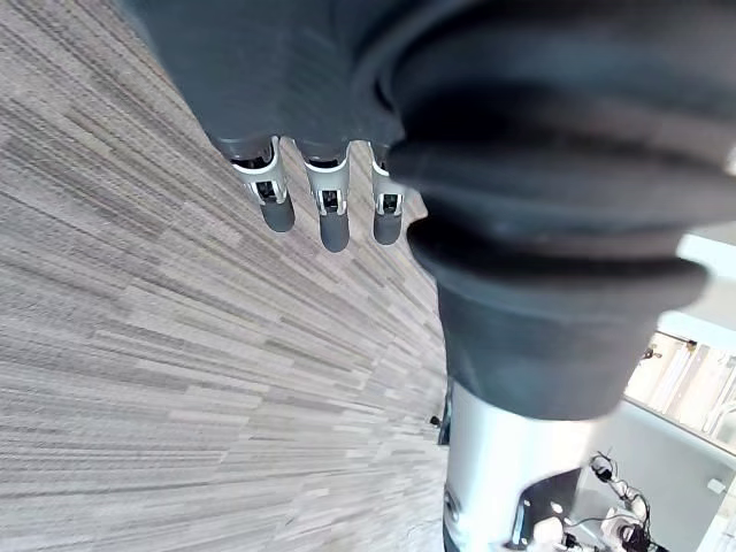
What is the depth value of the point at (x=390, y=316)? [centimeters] 116.8
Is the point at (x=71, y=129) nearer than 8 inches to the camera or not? no
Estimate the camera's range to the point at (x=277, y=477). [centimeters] 107.9
